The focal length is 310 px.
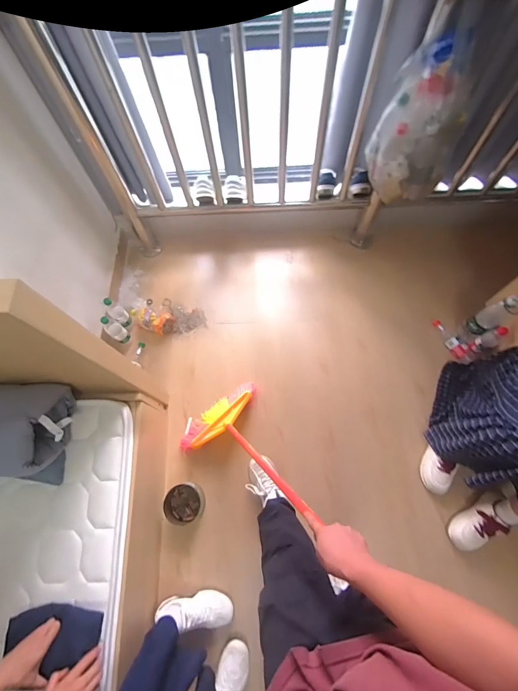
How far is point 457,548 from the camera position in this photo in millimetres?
1253

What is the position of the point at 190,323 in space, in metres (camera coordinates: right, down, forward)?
(-0.365, -0.117, 1.659)

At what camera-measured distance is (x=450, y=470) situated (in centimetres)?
130.4

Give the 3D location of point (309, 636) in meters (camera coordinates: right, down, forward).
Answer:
(0.075, 0.437, 0.470)

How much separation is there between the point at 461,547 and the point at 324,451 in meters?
0.625

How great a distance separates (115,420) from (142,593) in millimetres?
605

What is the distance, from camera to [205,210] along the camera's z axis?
5.280ft

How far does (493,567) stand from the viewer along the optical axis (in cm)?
120.1

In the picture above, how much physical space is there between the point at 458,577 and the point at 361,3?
207.3 cm

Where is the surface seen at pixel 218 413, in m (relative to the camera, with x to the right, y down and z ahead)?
(-0.187, 0.311, 1.424)

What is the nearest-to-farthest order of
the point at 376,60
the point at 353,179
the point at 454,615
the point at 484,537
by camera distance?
the point at 454,615, the point at 376,60, the point at 484,537, the point at 353,179

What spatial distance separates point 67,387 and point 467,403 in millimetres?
1638

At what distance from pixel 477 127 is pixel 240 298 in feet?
4.308

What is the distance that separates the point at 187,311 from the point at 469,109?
1.571 metres

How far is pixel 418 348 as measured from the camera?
169.9cm

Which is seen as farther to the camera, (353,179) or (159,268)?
(159,268)

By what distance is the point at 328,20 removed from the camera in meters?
0.921

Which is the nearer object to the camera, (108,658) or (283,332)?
(108,658)

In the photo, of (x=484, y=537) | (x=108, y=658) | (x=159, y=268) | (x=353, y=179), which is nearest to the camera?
(x=108, y=658)

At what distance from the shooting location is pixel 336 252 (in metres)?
1.983

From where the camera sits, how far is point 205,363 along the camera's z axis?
157.5 centimetres

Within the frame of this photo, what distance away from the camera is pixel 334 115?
4.494 feet
